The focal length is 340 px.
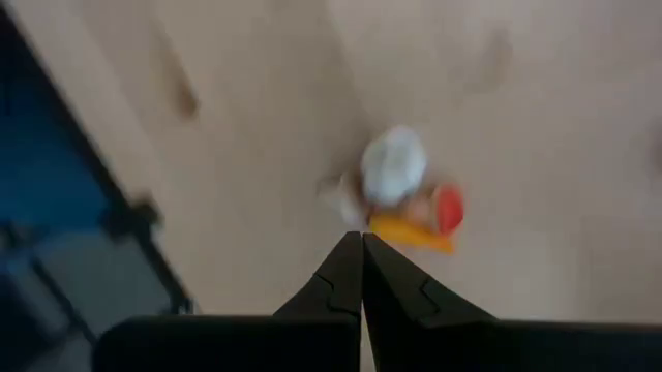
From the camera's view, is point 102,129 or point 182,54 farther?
point 102,129

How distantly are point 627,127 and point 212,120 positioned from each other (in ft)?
0.726

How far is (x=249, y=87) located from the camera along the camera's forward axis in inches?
7.56

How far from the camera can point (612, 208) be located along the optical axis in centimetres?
17.6

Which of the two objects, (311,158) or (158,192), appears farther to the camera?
(158,192)

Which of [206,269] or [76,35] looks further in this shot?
[206,269]

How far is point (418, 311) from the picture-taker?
0.197 ft

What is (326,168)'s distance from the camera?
203mm

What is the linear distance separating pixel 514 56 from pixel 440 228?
3.65 inches

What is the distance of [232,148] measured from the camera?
0.690 feet

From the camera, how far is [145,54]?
0.197 m

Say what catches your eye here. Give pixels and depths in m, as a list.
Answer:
- garlic bulb [393,166]: 0.164 m

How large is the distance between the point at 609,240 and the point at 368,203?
13.4cm

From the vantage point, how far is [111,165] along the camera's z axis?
0.777ft

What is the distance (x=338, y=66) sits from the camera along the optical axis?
177 millimetres

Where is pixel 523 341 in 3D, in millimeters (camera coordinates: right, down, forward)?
(20, 16, 36)

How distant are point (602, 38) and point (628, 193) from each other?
0.081 meters

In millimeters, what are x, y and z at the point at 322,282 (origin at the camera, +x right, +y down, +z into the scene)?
(-2, 20, 70)
